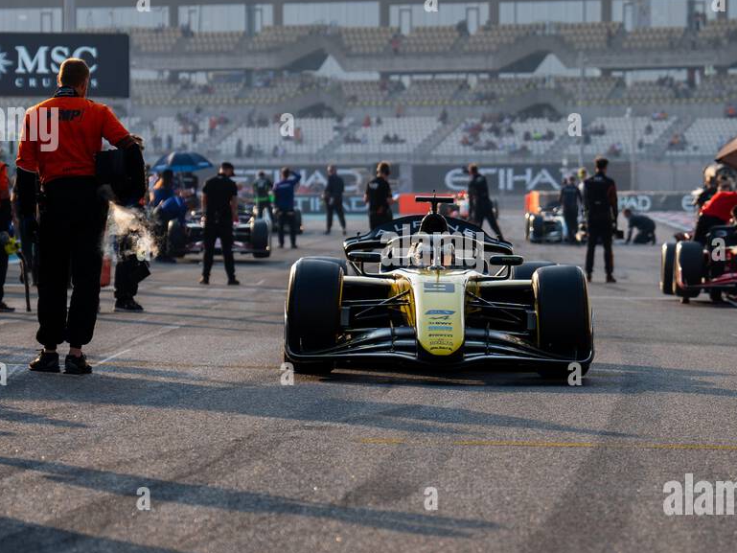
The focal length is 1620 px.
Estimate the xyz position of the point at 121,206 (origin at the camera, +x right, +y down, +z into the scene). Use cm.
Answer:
(-165, -47, 1091)

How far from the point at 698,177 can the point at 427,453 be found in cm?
5448

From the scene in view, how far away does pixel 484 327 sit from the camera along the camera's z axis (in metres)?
10.2

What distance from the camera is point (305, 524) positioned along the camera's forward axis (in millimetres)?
5367

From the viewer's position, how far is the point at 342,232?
38.8 m

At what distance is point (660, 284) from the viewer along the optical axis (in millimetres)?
21644

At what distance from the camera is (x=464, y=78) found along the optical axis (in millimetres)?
75744

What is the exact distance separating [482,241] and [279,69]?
227ft

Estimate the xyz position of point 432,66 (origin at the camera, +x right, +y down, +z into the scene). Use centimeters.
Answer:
(302, -988, 7637)

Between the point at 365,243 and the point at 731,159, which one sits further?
the point at 731,159

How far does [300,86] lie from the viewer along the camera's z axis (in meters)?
74.6

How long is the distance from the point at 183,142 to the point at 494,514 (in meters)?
65.7

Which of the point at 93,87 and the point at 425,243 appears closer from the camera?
the point at 425,243

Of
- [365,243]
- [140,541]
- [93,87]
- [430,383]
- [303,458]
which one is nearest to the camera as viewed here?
[140,541]

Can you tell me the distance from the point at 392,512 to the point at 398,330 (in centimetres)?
451

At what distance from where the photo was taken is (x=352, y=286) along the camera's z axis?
34.5 ft

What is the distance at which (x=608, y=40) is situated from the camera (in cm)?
7475

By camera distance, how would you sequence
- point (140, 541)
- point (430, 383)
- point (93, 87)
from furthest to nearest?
point (93, 87) > point (430, 383) > point (140, 541)

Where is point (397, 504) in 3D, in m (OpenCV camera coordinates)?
(0.10, 0.81, 5.76)

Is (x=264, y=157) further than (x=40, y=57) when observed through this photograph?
Yes

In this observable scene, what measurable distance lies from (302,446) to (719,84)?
215 ft

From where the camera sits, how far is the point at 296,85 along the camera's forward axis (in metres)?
74.9

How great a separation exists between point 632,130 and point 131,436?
5777 centimetres
